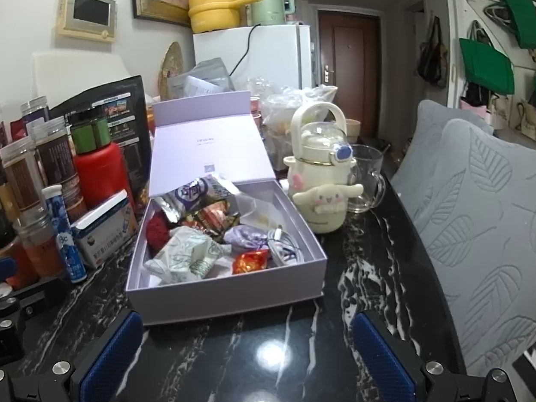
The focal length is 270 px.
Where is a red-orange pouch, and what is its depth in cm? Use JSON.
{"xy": [251, 262], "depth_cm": 32.1}
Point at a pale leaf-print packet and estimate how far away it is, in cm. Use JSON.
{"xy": [189, 257], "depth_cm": 30.5}
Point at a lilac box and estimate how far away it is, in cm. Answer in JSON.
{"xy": [223, 299], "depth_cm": 28.2}
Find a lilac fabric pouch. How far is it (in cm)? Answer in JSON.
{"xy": [249, 237], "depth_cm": 36.0}
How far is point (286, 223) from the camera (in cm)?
41.1
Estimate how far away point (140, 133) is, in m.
0.503
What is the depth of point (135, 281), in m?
0.287
